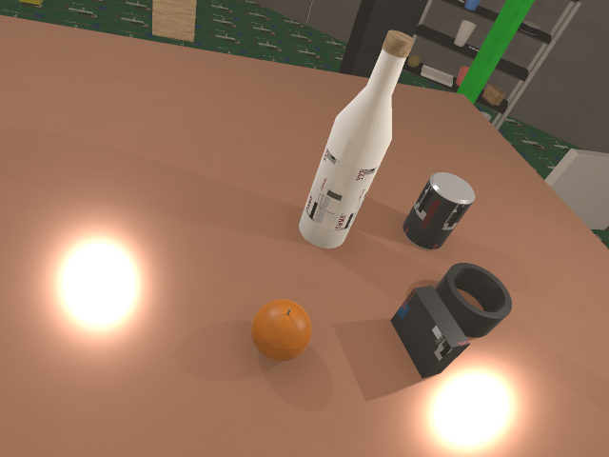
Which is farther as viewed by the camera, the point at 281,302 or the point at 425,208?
the point at 425,208

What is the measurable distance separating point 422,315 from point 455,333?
41mm

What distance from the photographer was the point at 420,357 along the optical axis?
49.7cm

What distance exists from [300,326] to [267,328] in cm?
3.5

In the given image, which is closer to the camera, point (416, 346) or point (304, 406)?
point (304, 406)

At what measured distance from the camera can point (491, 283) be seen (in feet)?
1.945

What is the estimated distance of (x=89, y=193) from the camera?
57.2 centimetres

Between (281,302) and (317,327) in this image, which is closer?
(281,302)

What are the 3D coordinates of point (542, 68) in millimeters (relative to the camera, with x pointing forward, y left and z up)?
(2929, -1709, 1149)

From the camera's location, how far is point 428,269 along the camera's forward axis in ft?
2.102

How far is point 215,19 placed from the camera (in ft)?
9.993

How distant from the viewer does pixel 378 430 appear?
1.437ft

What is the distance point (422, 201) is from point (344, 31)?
3.166m

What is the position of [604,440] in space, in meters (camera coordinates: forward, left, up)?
(0.503, -0.369, -0.260)

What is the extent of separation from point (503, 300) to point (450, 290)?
0.272 ft

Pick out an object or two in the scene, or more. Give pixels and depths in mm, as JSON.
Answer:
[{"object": "can", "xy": [438, 210], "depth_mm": 619}]

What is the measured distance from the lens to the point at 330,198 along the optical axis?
1.814 feet

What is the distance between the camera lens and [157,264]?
0.517m
